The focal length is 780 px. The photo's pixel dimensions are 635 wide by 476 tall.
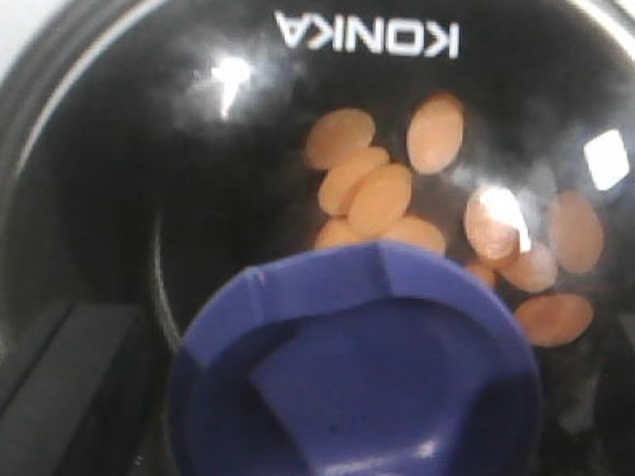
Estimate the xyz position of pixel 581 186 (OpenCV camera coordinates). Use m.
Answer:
(0.081, -0.016, 0.235)

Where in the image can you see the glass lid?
[338,18]

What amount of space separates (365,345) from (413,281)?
14 millimetres

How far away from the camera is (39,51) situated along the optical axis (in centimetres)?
17.1

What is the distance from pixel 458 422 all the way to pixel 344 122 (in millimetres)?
135

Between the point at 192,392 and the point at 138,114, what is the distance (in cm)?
11.0

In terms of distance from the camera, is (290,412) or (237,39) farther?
(237,39)

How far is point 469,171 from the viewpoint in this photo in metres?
0.24

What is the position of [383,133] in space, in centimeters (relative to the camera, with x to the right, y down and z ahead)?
(2.0, -3.3, 24.2)

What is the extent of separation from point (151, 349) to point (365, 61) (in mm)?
138

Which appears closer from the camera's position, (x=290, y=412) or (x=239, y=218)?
(x=290, y=412)

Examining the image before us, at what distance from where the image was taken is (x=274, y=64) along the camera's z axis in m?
0.23

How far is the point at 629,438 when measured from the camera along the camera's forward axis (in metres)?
0.10

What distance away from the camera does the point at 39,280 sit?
191 millimetres

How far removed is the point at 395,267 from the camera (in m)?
0.12

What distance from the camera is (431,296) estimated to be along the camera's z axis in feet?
0.39

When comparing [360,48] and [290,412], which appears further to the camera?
[360,48]

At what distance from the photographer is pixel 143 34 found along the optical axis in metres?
0.18
